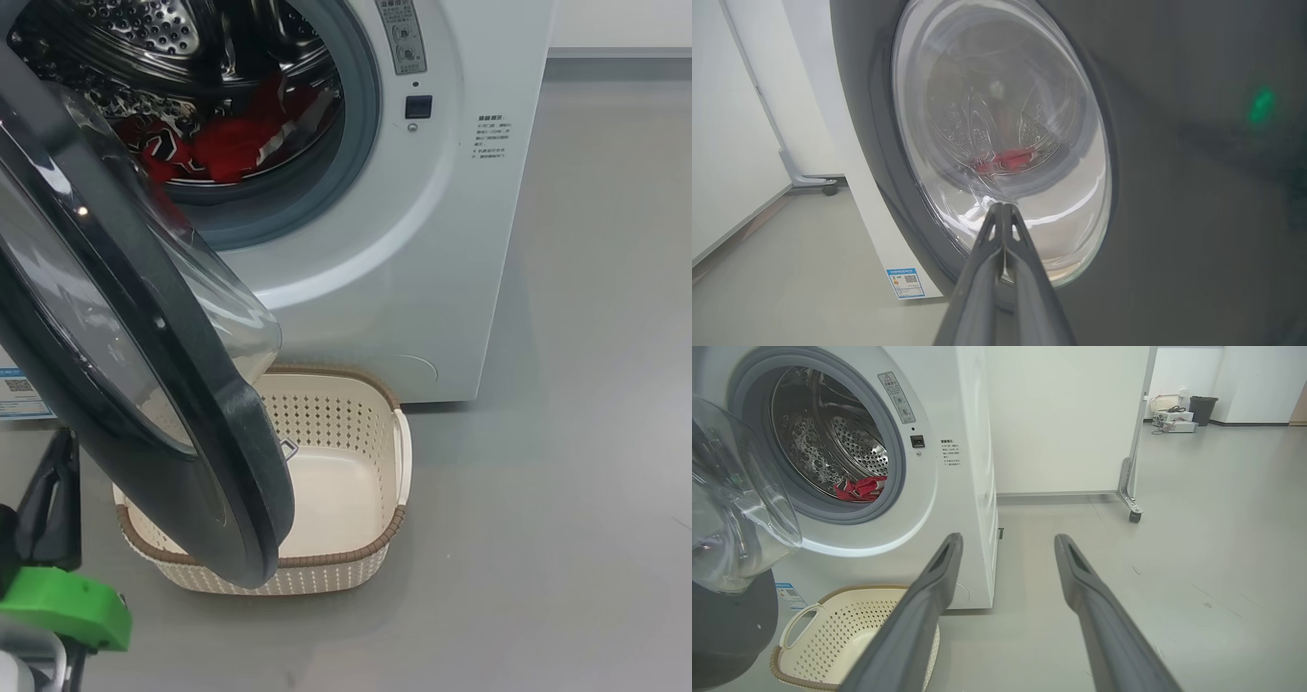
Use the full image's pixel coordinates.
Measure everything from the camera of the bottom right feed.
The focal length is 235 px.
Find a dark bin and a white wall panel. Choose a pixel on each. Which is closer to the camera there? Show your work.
Dark bin: pixel (1202, 409), depth ≈ 315.0 cm
White wall panel: pixel (1066, 418), depth ≈ 98.0 cm
Depths: 98.0 < 315.0
Closer to the camera: white wall panel
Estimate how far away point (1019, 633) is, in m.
0.597
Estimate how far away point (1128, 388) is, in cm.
91.3
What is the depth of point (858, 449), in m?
0.798
